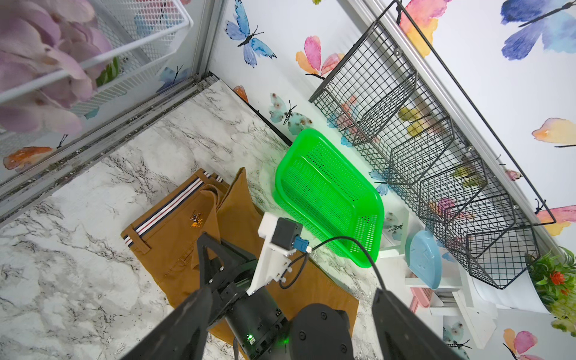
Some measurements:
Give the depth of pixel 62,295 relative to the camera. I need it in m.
~0.310 m
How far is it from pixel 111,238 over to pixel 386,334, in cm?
~45.8 cm
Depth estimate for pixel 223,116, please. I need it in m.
~0.572 m
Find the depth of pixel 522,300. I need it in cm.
~48.2 cm
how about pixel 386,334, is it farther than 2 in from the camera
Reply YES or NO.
YES
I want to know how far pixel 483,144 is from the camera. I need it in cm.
~43.8 cm
